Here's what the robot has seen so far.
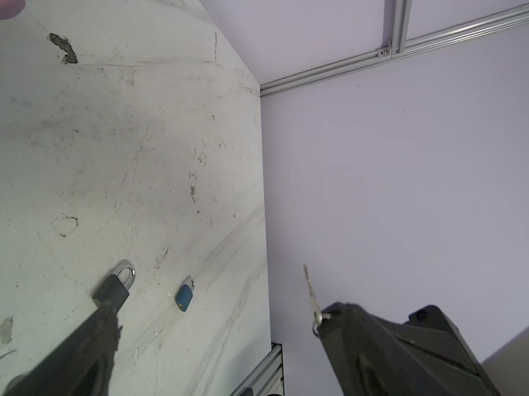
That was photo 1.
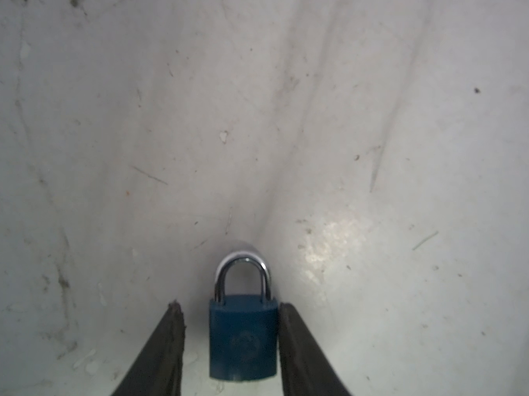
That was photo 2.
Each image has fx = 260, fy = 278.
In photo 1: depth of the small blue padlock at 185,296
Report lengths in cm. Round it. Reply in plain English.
38 cm or so.
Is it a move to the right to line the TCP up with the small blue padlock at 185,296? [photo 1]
no
